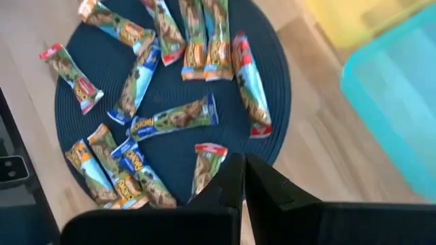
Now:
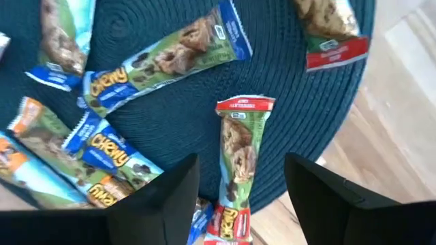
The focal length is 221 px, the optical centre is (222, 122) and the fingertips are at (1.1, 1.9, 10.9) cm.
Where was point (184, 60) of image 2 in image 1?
[183, 120]
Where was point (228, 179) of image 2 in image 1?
[193, 190]
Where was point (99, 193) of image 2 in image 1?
[121, 185]
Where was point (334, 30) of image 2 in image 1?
[257, 118]
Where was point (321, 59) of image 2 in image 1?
[257, 132]
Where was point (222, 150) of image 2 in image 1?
[194, 173]
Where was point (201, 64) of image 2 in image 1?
[192, 124]
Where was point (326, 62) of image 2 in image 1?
[258, 134]
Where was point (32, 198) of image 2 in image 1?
[84, 181]
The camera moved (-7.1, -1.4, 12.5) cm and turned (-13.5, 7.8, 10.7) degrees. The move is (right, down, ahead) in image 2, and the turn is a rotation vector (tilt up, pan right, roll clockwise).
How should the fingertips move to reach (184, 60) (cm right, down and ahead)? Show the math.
In image 1: (183, 120)
Lens distortion: small
Corrected for the turn = (183, 120) rotated by (13.5, -7.8, -10.7) degrees = (145, 77)
Shift in x = 145 − 184 = -39 px
Pixels from centre = 145 − 222 = -77 px
Depth = (focal length × move right − pixels from centre × move ahead) / shift = (221 × (-7.1) − (-77) × 12.5) / (-39) = (-1569.1 − (-962.5)) / (-39) = -606.6 / (-39) = 15.6 cm
Right of the camera = (x − centre x) × depth / focal length = (184 − 222) × 15.6 / 221 = -2.7 cm
Down from the camera = (y − centre y) × depth / focal length = (60 − 122) × 15.6 / 221 = -4.4 cm
Offset = (right, down, depth) − fingertips = (-2.7, -4.4, 15.6) − (1.1, 1.9, 10.9) = (-3.8, -6.3, 4.7) cm
If I closed now, would that point be between the fingertips? no
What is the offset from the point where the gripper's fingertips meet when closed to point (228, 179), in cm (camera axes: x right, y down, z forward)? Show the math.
In image 1: (193, 190)
Lens distortion: small
Corrected for the turn = (193, 190) rotated by (13.5, -7.8, -10.7) degrees = (172, 144)
Shift in x = 172 − 228 = -56 px
Pixels from centre = 172 − 222 = -50 px
Depth = (focal length × move right − pixels from centre × move ahead) / shift = (221 × (-7.1) − (-50) × 12.5) / (-56) = (-1569.1 − (-625)) / (-56) = -944.1 / (-56) = 16.9 cm
Right of the camera = (x − centre x) × depth / focal length = (228 − 222) × 16.9 / 221 = 0.5 cm
Down from the camera = (y − centre y) × depth / focal length = (179 − 122) × 16.9 / 221 = 4.4 cm
Offset = (right, down, depth) − fingertips = (0.5, 4.4, 16.9) − (1.1, 1.9, 10.9) = (-0.6, 2.5, 6.0) cm
If I closed now, would that point be between the fingertips? no
